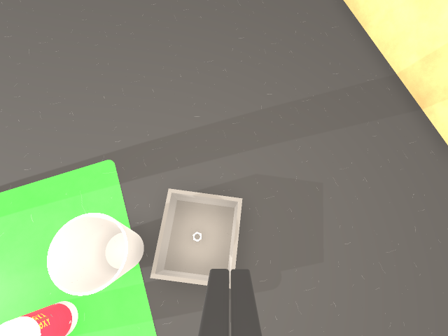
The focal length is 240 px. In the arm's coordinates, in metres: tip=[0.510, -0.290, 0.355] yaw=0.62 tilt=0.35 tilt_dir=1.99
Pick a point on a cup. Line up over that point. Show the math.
Cup: at (92, 253)
Going straight down, the gripper lands at: (217, 259)
Offset right in the picture ≈ -0.174 m
Offset up in the picture ≈ 0.010 m
Picture right, in the arm's axes = (cos(yaw), sin(yaw)) = (cos(0.62), sin(0.62)) = (0.814, 0.581)
Picture up, in the arm's axes = (-sin(yaw), cos(yaw)) = (-0.581, 0.814)
Move = offset right × picture right + offset up × picture up = -0.174 × (0.814, 0.581) + 0.010 × (-0.581, 0.814) = (-0.147, -0.093) m
Target = tip + move = (0.510, -0.290) + (-0.147, -0.093) = (0.363, -0.383) m
Length of the move = √((-0.147)² + (-0.093)²) = 0.174 m
Already lined up (within 0.02 m)? 0.174 ≥ 0.02, so no
